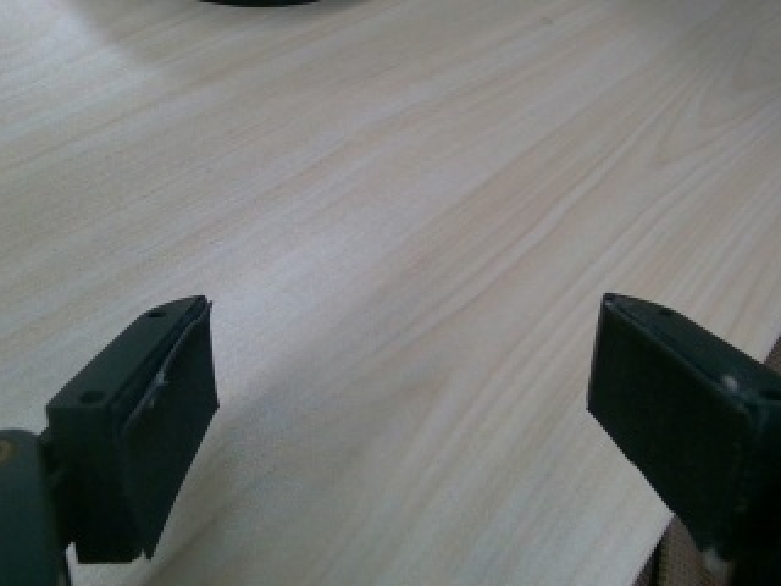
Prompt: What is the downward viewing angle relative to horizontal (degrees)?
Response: 58°

